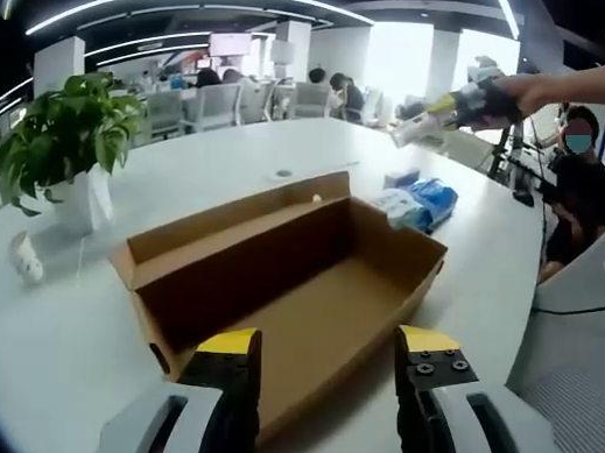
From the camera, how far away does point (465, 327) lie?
0.823 feet

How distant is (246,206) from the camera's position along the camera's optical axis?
0.405 metres

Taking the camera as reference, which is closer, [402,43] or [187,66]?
[402,43]

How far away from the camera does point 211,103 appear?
6.190 ft

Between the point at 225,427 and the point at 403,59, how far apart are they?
5812 millimetres

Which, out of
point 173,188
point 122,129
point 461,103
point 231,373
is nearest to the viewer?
point 231,373

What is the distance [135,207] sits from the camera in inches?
17.52

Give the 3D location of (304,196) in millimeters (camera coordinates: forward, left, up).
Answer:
(418, -4, 51)

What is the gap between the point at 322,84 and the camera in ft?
8.943

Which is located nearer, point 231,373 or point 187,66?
point 231,373

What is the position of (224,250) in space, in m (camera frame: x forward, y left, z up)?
(0.234, 0.077, -0.024)

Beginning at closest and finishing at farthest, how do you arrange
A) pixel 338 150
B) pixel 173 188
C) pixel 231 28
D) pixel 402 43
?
1. pixel 173 188
2. pixel 338 150
3. pixel 402 43
4. pixel 231 28

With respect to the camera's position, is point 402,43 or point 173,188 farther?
point 402,43

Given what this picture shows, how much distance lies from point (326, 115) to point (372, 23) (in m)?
3.670

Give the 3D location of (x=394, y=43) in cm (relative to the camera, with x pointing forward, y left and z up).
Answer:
(403.5, -192.8, 402.4)

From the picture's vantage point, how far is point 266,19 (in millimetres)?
4598

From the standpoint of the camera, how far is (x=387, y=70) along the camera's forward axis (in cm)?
438.1

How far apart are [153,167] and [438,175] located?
0.887 meters

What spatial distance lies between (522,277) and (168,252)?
2.001 feet

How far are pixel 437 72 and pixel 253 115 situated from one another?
3927 millimetres

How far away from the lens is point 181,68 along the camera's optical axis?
184.33 inches

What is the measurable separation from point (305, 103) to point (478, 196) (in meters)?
2.763

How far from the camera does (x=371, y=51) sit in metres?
4.431
